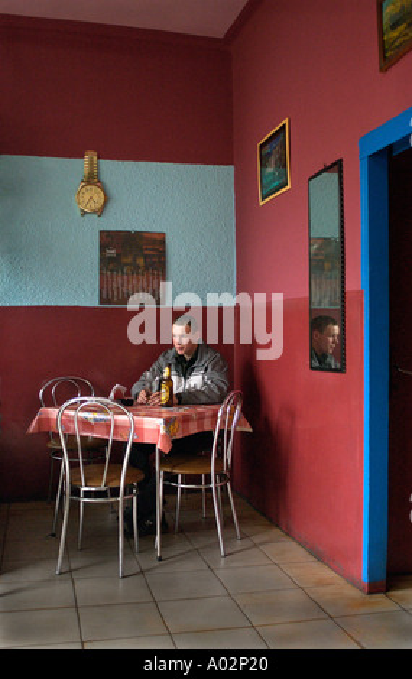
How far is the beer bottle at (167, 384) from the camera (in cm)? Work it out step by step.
Endpoints: (167, 366), (166, 407)
Actual size ~ 24.4 cm
Apparent size = sqrt((167 - 166)**2 + (407 - 366)**2) = 41 px
Focal length ~ 670 px
Depth = focal length * actual size / apparent size = 670 * 24.4 / 41 = 398.7 cm
